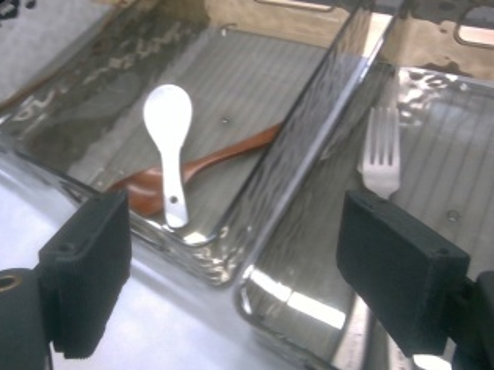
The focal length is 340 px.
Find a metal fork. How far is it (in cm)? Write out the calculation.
Position in the image: (380, 166)
Edge pixels: (364, 152), (399, 152)
Size in the image = 399 - 364 = 35 px
True size ≈ 2.3 cm
Depth = focal length · true size / size in the image = 340 · 2.3 / 35 = 22.3 cm
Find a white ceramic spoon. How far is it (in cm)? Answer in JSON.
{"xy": [168, 105], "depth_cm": 29.4}
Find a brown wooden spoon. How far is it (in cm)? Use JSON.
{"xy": [141, 184], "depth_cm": 25.2}
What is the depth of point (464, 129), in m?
0.246
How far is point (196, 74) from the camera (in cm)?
34.0
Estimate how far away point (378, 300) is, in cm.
8.2
